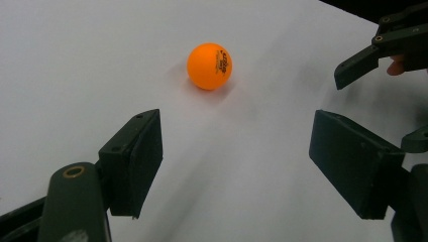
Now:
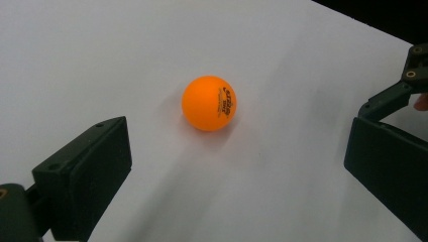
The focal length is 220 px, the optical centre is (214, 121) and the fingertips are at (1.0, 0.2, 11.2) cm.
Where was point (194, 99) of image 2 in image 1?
[196, 62]
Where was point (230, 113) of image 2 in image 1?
[226, 72]
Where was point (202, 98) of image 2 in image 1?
[203, 60]
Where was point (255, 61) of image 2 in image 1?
[252, 41]
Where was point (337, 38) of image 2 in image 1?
[328, 26]
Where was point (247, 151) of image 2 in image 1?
[242, 108]
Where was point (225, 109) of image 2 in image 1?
[222, 67]
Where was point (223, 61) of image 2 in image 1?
[223, 40]
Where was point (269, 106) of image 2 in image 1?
[262, 75]
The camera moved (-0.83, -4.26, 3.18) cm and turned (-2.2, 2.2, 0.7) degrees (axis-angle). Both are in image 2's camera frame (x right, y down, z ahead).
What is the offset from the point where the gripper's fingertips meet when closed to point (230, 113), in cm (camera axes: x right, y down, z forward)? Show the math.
Match in image 1: (226, 72)
Lens distortion: small
Corrected for the turn = (226, 72) rotated by (2.2, -2.2, -0.7) degrees = (217, 63)
Parallax in y = 63 - 113 = -50 px
Pixels from centre = 63 - 121 = -58 px
Depth = (focal length * move down - pixels from centre * move ahead) / parallax = (220 * (-4.26) - (-58) * 3.18) / (-50) = (-937.2 - (-184.44)) / (-50) = -752.76 / (-50) = 15.1 cm
Right of the camera = (x - centre x) * depth / focal length = (230 - 214) * 15.1 / 220 = 1.1 cm
Down from the camera = (y - centre y) * depth / focal length = (113 - 121) * 15.1 / 220 = -0.5 cm
From the fingertips = (right, down, depth) - fingertips = (1.1, -0.5, 15.1) - (1.0, 0.2, 11.2) = (0.1, -0.7, 3.9) cm
Between the fingers? no
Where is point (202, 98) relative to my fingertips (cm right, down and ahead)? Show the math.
Match in image 1: (203, 60)
Lens distortion: small
Corrected for the turn = (203, 60) rotated by (2.2, -2.2, -0.7) degrees = (194, 51)
Parallax in y = 51 - 98 = -47 px
Pixels from centre = 51 - 121 = -70 px
Depth = (focal length * move down - pixels from centre * move ahead) / parallax = (220 * (-4.26) - (-70) * 3.18) / (-47) = (-937.2 - (-222.6)) / (-47) = -714.6 / (-47) = 15.2 cm
Right of the camera = (x - centre x) * depth / focal length = (202 - 214) * 15.2 / 220 = -0.8 cm
Down from the camera = (y - centre y) * depth / focal length = (98 - 121) * 15.2 / 220 = -1.6 cm
From the fingertips = (right, down, depth) - fingertips = (-0.8, -1.6, 15.2) - (1.0, 0.2, 11.2) = (-1.8, -1.8, 4.0) cm
Between the fingers? no
